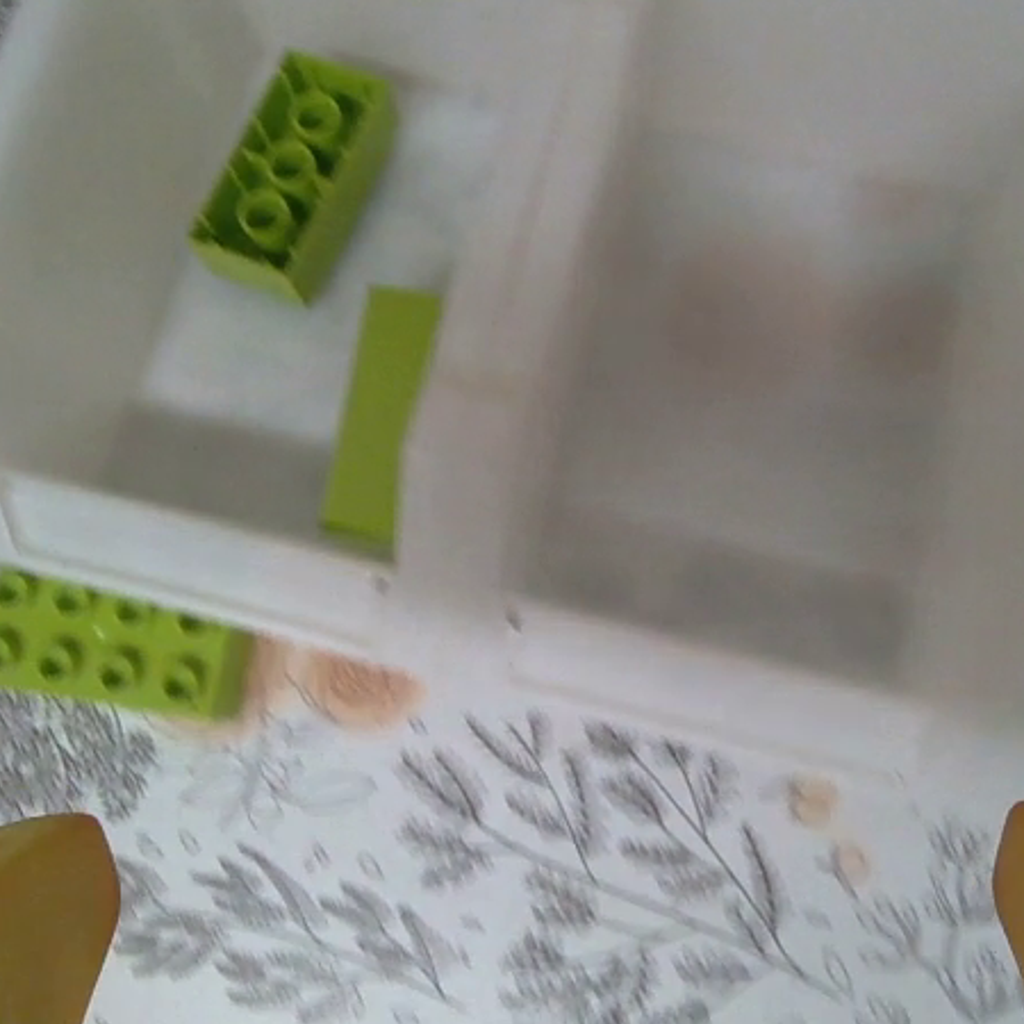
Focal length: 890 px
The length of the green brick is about 6.6 cm.
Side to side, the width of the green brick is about 3.7 cm.
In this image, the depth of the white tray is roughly 18.9 cm.
